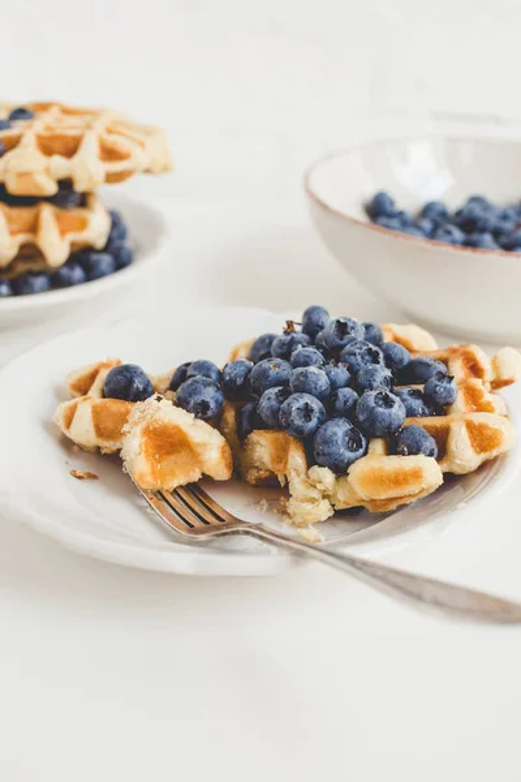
the pile of blueberry seen at (315, 390) tip-to-tip length	0.113 m
the waffle seen at (172, 447) tip-to-tip length	0.036 m
the blueberry seen at (339, 445)_width	0.016 m
